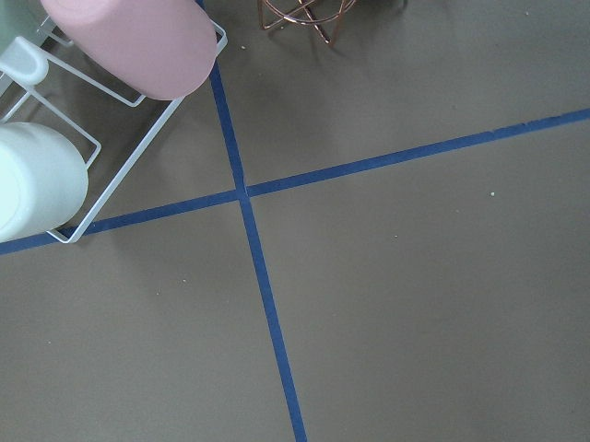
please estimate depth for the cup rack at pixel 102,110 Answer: The depth is 15 inches.
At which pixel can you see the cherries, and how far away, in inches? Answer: No cherries in view, so I can't say.
